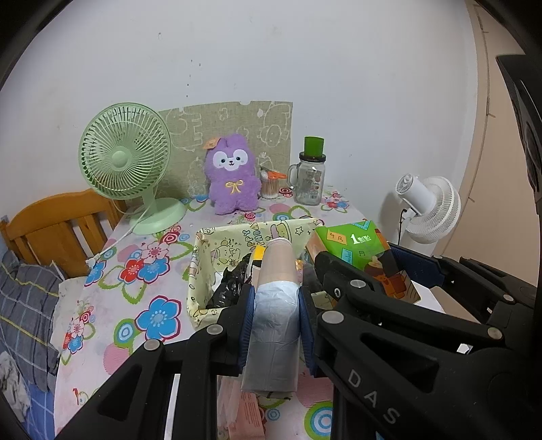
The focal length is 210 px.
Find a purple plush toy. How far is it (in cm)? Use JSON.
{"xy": [228, 168], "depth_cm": 49.7}
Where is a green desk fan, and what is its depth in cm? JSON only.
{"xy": [125, 146], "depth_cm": 29.4}
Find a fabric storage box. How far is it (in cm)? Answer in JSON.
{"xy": [219, 248], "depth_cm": 32.3}
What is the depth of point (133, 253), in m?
0.392
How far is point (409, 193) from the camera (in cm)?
60.7
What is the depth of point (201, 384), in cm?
4.6
